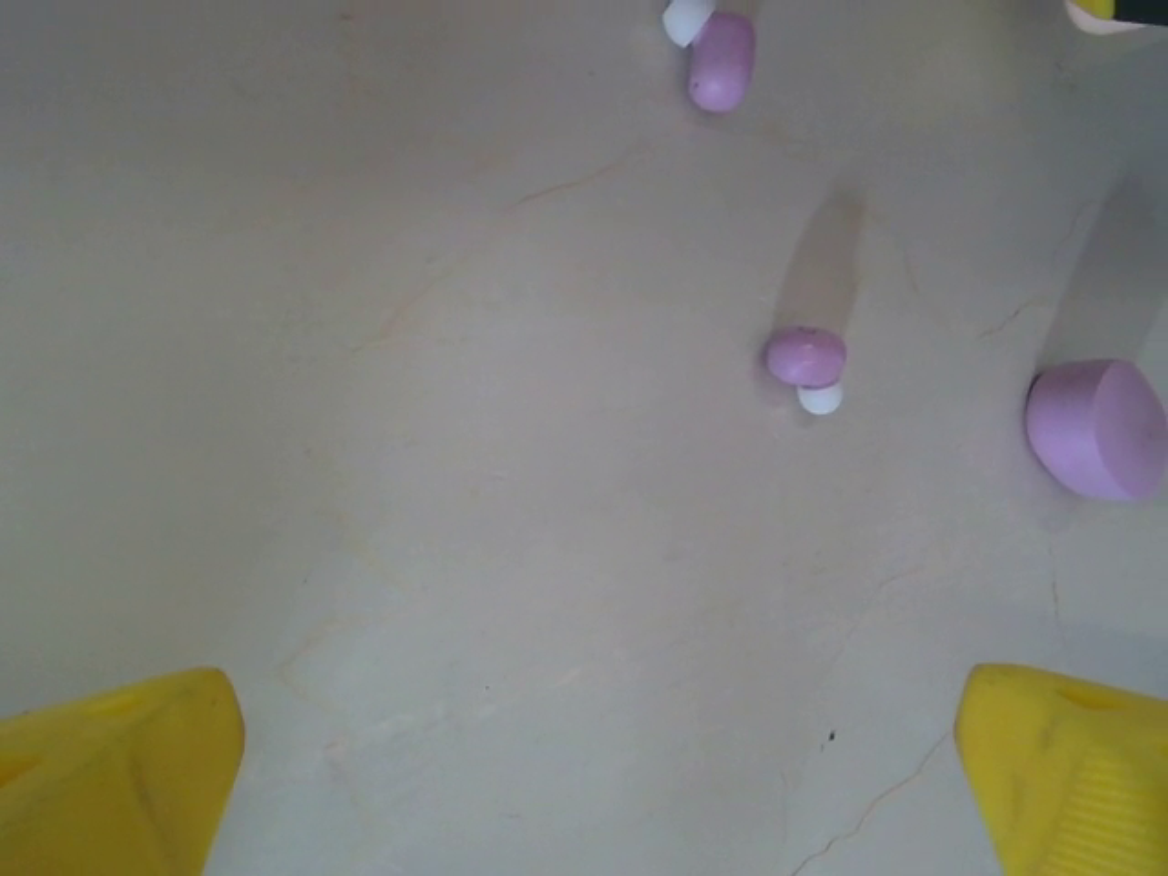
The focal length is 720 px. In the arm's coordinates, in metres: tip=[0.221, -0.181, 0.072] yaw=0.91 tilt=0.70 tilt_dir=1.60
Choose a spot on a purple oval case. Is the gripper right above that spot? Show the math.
Purple oval case: at (1095, 429)
Where the gripper would land: (436, 609)
Error right in the image ≈ 0.213 m
Error up in the image ≈ 0.031 m
Image right, in the arm's axes = (cos(yaw), sin(yaw)) = (cos(0.91), sin(0.91)) = (0.614, 0.790)
Image up, in the arm's axes = (-sin(yaw), cos(yaw)) = (-0.790, 0.614)
Move = error right × image right + error up × image up = 0.213 × (0.614, 0.790) + 0.031 × (-0.790, 0.614) = (0.106, 0.187) m
New position = tip + move = (0.221, -0.181) + (0.106, 0.187) = (0.327, 0.006) m
Length of the move = √(0.106² + 0.187²) = 0.215 m
Lined up (within 0.02 m)? 0.215 ≥ 0.02, so no
